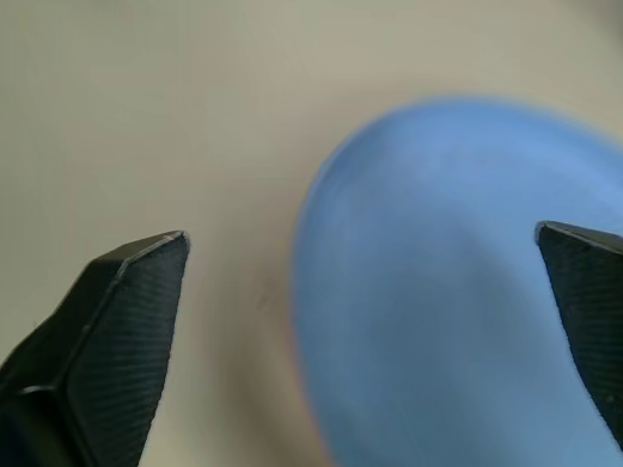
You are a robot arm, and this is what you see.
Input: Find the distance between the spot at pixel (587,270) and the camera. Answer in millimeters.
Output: 83 mm
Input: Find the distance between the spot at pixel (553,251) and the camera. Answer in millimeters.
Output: 96 mm
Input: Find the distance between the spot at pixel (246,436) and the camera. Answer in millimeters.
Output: 131 mm
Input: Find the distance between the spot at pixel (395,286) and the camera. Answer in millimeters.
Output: 170 mm
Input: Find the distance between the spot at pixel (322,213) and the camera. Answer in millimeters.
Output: 172 mm
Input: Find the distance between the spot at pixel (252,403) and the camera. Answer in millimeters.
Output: 137 mm
